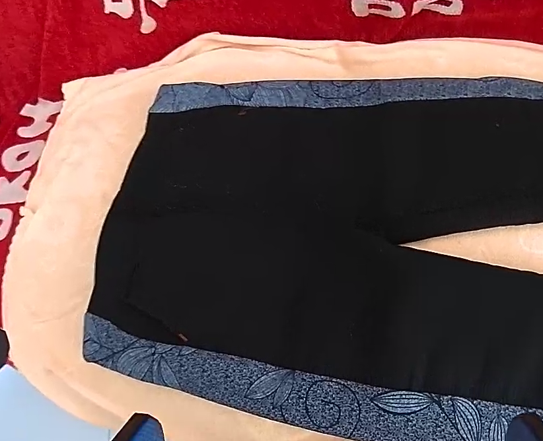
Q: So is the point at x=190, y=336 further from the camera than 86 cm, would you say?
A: No.
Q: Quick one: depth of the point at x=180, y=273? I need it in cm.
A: 40.0 cm.
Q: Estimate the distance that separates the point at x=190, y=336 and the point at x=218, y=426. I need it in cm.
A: It's about 9.9 cm.
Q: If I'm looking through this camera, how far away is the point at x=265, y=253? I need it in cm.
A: It's about 38.4 cm away.
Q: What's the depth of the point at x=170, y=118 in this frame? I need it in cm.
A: Somewhere near 48.9 cm.
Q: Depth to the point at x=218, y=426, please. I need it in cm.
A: Its depth is about 37.3 cm.
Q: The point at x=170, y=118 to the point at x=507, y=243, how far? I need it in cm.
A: Around 40.1 cm.
